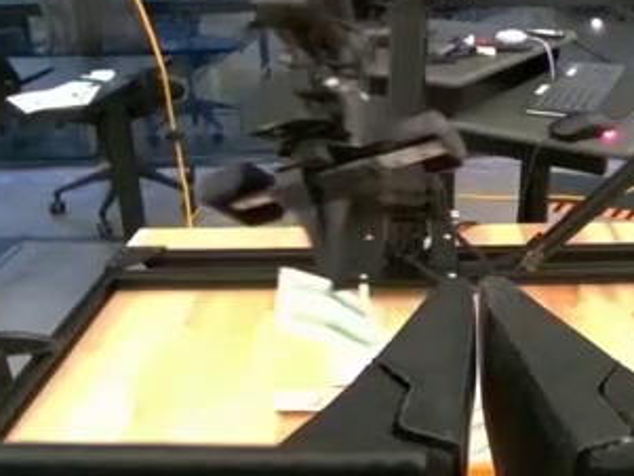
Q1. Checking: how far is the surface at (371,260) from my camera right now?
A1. 486 mm

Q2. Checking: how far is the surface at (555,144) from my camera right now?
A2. 1065 mm

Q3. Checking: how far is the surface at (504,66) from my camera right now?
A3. 1306 mm

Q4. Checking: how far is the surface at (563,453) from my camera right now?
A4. 61 mm

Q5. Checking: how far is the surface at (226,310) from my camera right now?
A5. 798 mm

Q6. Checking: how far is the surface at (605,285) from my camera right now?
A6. 777 mm

